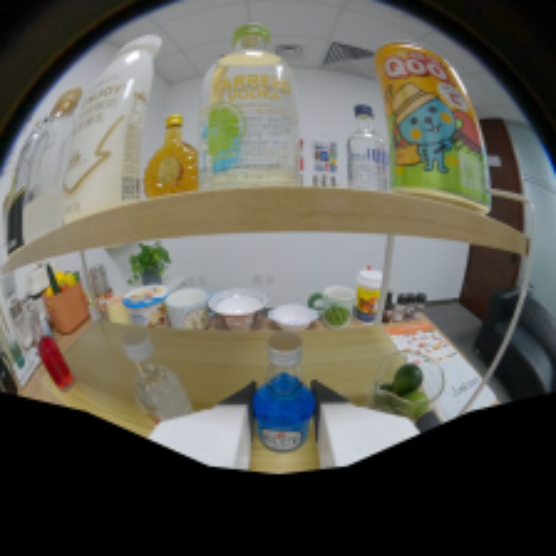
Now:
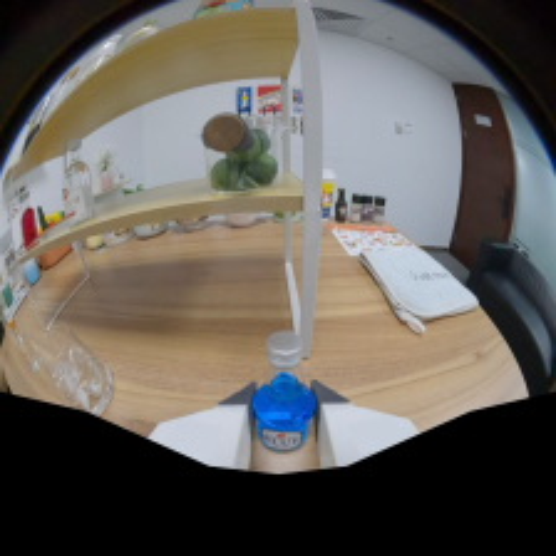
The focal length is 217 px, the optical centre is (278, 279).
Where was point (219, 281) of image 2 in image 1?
hidden
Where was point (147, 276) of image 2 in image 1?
hidden
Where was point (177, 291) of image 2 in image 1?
hidden
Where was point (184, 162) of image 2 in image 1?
hidden
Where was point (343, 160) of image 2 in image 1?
hidden
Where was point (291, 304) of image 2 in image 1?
hidden
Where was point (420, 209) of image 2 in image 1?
[433, 265]
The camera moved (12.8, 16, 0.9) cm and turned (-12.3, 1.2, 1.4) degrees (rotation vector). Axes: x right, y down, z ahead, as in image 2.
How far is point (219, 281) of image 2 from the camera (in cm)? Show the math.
Match in image 1: hidden, so can't triangulate
Depth ≈ 34.1 cm
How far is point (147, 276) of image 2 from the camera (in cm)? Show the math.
Match in image 1: hidden, so can't triangulate
Depth ≈ 36.1 cm
